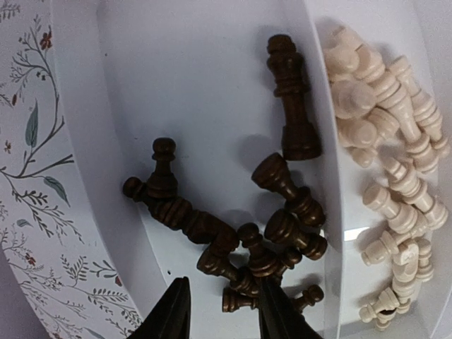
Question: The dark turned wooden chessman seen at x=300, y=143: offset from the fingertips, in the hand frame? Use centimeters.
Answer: 3.1 cm to the right / 5.5 cm up / 2.8 cm forward

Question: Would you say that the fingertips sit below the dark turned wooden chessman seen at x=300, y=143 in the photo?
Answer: yes

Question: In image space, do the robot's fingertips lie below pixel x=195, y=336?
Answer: no

